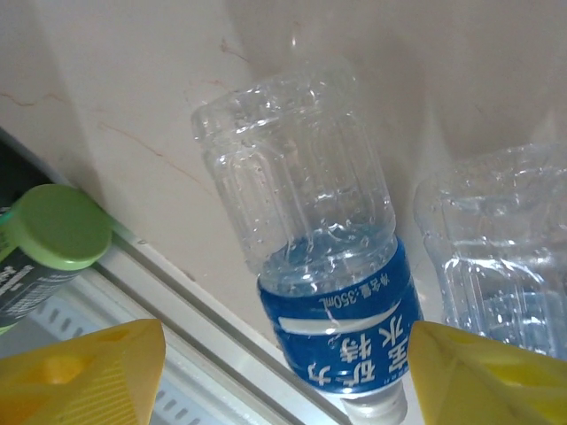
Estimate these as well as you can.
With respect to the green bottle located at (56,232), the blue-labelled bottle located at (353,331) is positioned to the right in the frame.
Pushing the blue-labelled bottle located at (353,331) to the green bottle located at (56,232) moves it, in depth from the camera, farther
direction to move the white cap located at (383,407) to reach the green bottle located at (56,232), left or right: left
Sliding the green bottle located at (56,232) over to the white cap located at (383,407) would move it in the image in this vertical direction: down.
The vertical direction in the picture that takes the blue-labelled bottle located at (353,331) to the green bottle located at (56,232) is up.
